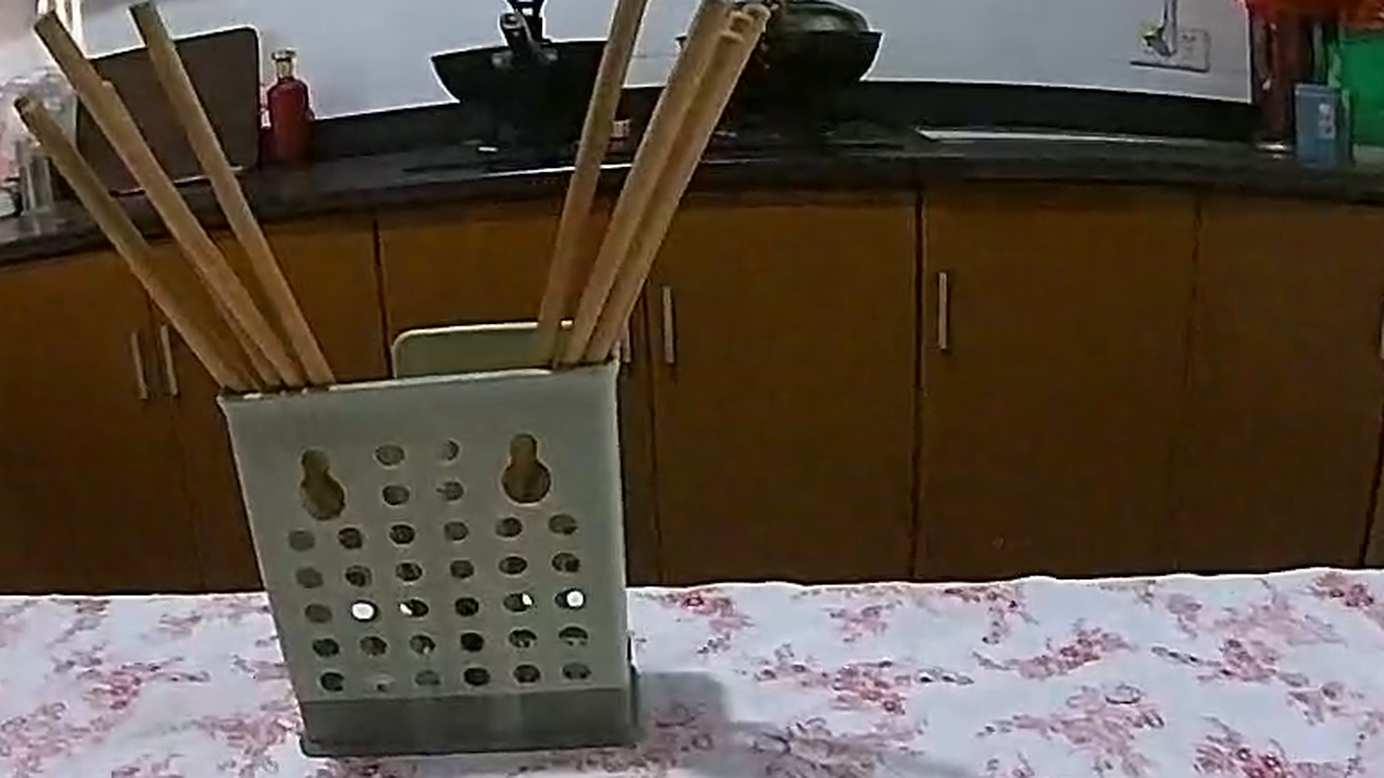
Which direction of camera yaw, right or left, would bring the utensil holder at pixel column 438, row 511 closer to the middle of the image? left
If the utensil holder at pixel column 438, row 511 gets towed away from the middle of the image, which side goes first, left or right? left
